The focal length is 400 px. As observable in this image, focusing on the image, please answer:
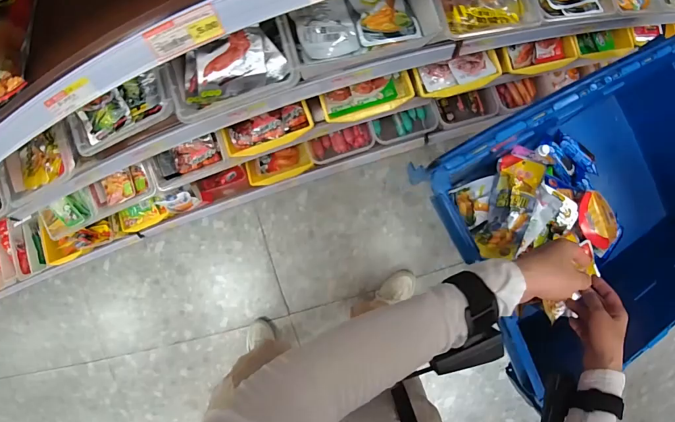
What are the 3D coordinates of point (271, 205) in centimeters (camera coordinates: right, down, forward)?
(-20.9, -1.6, 126.7)

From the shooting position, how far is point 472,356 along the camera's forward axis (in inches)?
13.05

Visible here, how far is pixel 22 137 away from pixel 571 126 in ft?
3.094

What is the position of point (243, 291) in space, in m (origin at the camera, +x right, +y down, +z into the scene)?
(-0.310, 0.261, 1.284)

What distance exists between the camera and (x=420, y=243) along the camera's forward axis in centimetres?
123.9

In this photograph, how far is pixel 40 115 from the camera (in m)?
0.334

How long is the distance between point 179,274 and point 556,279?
1.227 m

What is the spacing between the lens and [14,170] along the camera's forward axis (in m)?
0.494

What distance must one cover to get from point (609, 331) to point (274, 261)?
1.014m

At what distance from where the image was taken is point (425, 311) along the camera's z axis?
0.968ft

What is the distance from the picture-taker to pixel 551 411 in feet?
1.276

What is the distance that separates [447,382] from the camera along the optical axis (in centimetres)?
120.0

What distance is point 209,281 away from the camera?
50.15 inches

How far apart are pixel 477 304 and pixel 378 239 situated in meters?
0.930

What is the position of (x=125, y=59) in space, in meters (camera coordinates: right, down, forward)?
(-0.202, -0.143, 0.325)

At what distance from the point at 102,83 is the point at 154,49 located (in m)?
0.066

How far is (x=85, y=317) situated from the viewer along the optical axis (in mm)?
1315
